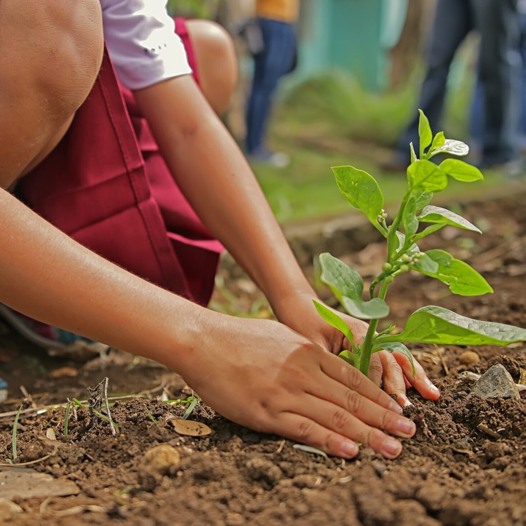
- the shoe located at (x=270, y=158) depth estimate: 454 centimetres.
